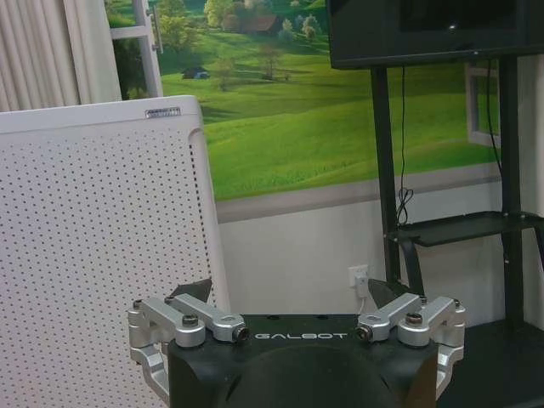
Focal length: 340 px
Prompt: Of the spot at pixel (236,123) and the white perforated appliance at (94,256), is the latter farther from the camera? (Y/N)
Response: N.

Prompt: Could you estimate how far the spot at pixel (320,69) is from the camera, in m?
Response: 1.217 m.

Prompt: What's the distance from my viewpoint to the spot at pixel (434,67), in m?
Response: 1.269 m.

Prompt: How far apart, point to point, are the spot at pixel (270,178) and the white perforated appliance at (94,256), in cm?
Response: 69.6 cm.

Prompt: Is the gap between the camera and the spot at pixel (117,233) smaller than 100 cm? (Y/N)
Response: Y.

